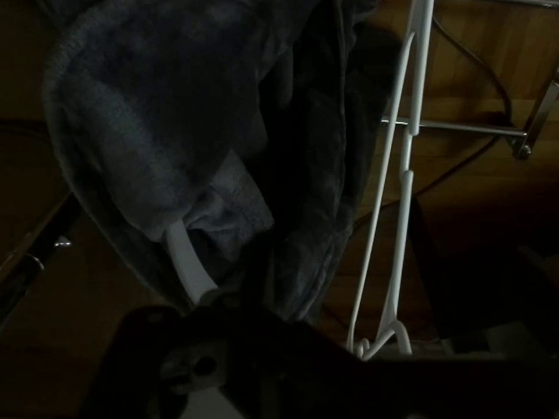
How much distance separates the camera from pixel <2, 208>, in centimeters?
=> Approximately 61.8 cm.
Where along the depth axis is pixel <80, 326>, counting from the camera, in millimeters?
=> Maybe 815 mm.
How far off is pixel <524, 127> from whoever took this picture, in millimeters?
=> Its depth is about 883 mm.
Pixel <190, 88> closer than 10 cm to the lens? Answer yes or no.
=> No
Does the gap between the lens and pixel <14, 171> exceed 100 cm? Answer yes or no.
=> No
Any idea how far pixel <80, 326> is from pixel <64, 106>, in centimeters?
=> It's about 68.9 cm.
